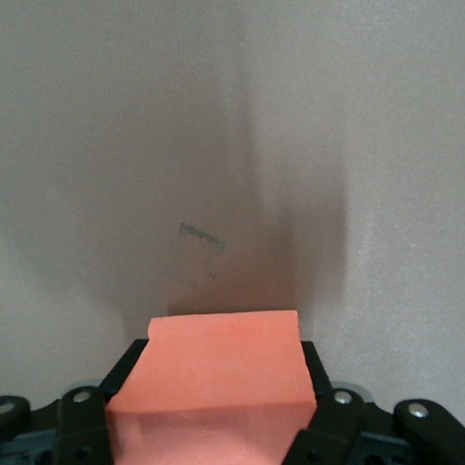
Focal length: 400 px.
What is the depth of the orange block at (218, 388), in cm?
11.6
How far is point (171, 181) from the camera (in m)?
0.16
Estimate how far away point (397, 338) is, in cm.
16.6
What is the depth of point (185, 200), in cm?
15.9
